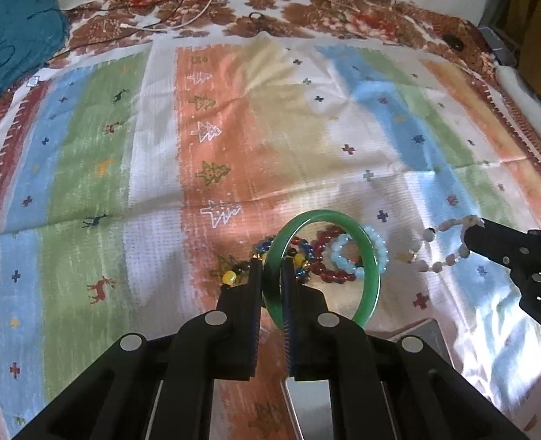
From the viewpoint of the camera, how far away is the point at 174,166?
317 mm

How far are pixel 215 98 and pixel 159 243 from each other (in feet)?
0.813

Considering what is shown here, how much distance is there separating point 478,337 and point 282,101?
1.454ft

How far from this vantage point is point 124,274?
0.240 meters

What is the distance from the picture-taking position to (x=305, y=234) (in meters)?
0.302

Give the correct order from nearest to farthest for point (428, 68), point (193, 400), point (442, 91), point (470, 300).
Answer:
1. point (193, 400)
2. point (470, 300)
3. point (442, 91)
4. point (428, 68)

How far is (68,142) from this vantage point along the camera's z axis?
31.2cm

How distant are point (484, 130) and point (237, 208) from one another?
0.620 m

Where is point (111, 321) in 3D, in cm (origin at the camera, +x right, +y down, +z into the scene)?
(-15.2, 10.0, 21.7)

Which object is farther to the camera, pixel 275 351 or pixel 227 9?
pixel 227 9

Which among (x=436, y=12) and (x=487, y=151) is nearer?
(x=487, y=151)

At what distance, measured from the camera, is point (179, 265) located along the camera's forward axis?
10.10 inches

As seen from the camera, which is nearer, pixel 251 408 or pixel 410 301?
pixel 251 408

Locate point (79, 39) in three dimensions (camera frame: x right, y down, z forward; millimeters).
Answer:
(-501, -458, 457)

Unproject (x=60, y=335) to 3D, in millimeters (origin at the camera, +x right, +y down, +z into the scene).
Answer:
(-212, 122, 197)

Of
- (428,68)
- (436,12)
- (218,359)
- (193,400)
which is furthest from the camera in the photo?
(436,12)

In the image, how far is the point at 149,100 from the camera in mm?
367

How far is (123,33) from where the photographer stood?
48.0 centimetres

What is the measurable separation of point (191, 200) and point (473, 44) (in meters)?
1.168

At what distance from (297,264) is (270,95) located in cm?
27.8

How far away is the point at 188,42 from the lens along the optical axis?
1.549 feet

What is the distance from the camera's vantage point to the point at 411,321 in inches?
9.95

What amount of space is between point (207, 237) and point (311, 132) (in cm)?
20.9
